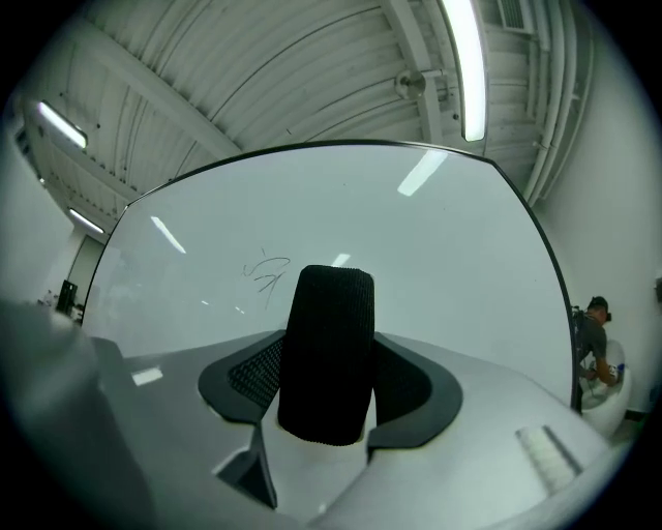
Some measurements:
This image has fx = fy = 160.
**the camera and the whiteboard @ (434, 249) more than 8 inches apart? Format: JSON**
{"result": false}

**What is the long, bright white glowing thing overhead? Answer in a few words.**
a ceiling light

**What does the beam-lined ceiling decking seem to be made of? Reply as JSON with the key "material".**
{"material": "metal"}

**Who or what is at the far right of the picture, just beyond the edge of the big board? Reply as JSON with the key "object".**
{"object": "a person in a dark cap"}

